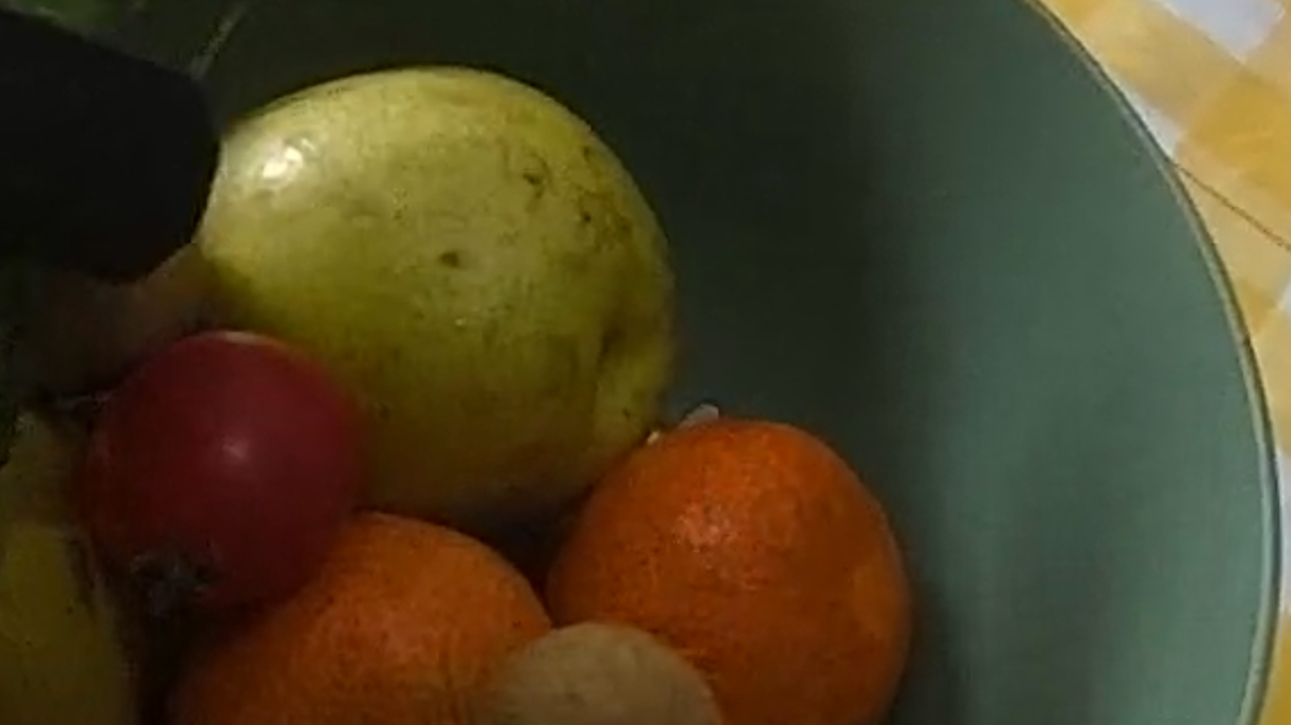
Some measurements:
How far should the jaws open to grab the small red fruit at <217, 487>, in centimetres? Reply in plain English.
Side to side, the width of the small red fruit at <217, 487> is about 3.0 centimetres.

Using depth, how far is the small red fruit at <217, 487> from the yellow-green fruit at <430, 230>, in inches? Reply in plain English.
The yellow-green fruit at <430, 230> lies at a distance from the small red fruit at <217, 487> of about 1.6 inches.

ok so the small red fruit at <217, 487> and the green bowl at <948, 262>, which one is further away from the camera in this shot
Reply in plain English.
Of the two, the small red fruit at <217, 487> and the green bowl at <948, 262>, the farther is the green bowl.

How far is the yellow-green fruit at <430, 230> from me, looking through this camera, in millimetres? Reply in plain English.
Seen from the camera, the yellow-green fruit at <430, 230> lies at a depth of 191 millimetres.

